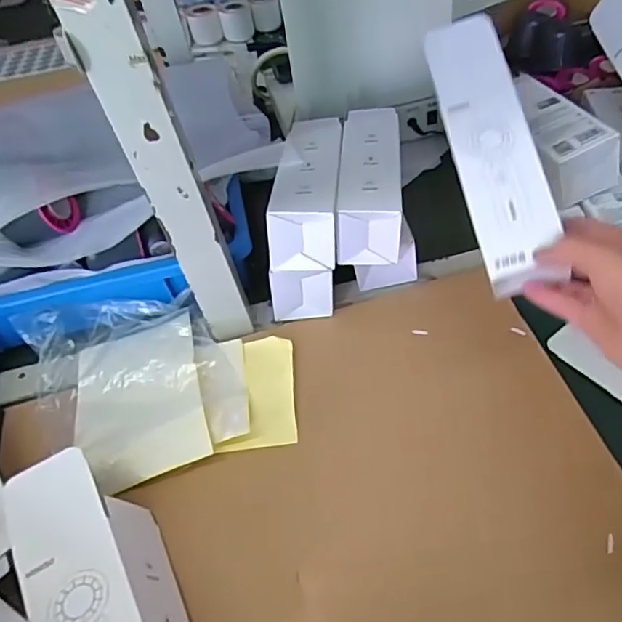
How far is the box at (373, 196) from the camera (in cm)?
58.5
